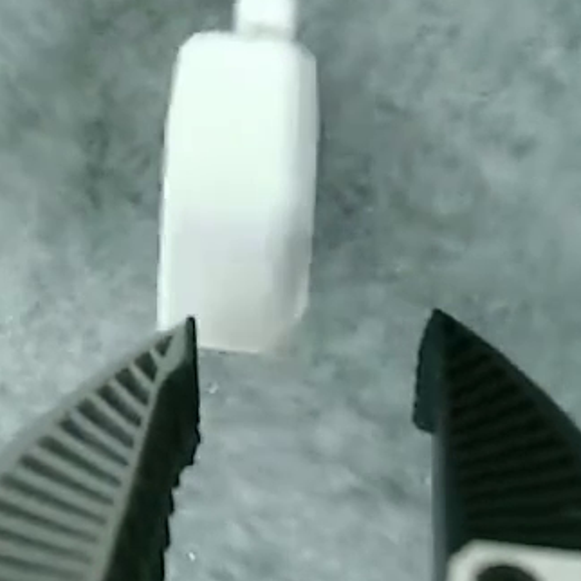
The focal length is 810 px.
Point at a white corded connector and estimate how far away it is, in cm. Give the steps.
Pixel: (239, 195)
Edges: (178, 58), (316, 66)
Span in pixels = sqrt((316 - 178)^2 + (66 - 58)^2) = 138 px
Actual span ≈ 2.5 cm
Depth = focal length * actual span / span in pixels = 810 * 2.5 / 138 = 14.7 cm
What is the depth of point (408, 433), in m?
0.16
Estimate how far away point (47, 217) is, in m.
0.17
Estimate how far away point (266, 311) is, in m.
0.15
